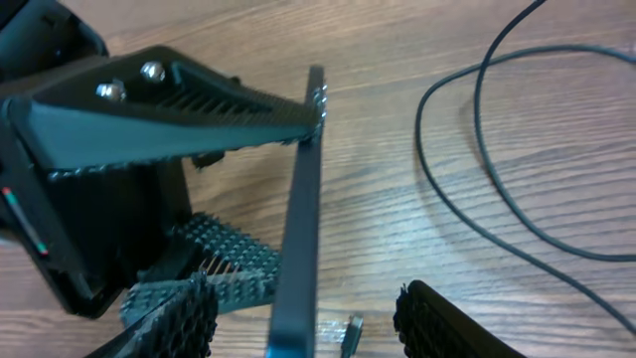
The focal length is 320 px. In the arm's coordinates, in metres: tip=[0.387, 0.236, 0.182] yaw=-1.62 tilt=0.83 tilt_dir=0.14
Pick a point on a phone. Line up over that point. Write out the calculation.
Phone: at (299, 200)
Where the gripper would land: (314, 296)
Error right in the image ≈ 0.001 m
Error up in the image ≈ 0.021 m
Image right, in the arm's axes = (cos(yaw), sin(yaw)) = (cos(-1.62), sin(-1.62)) = (-0.049, -0.999)
Image up, in the arm's axes = (-sin(yaw), cos(yaw)) = (0.999, -0.049)
Move = error right · image right + error up · image up = 0.001 · (-0.049, -0.999) + 0.021 · (0.999, -0.049) = (0.021, -0.002) m
New position = tip + move = (0.387, 0.236) + (0.021, -0.002) = (0.408, 0.234) m
Length of the move = √(0.021² + (-0.002)²) = 0.021 m
Lined up before moving (within 0.02 m)? 0.021 ≥ 0.02, so no
